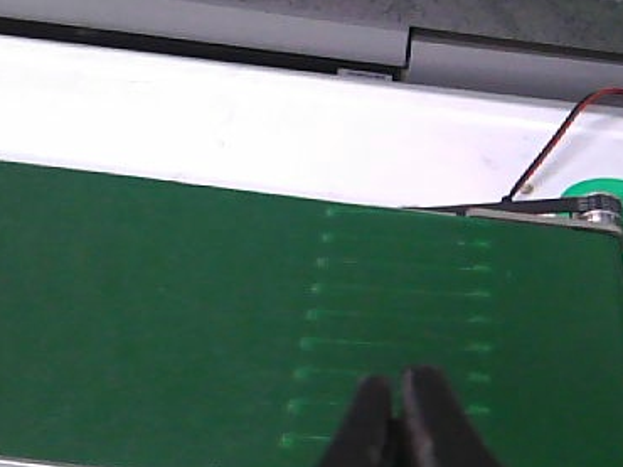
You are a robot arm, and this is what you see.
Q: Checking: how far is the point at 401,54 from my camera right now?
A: 557 mm.
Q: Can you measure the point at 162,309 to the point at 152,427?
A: 55 mm.
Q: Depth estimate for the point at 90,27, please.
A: 595 mm.
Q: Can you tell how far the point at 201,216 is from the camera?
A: 397 mm.
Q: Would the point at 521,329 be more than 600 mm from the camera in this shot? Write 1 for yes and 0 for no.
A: 0
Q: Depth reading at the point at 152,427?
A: 326 mm.
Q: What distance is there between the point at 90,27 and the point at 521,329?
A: 392 mm.
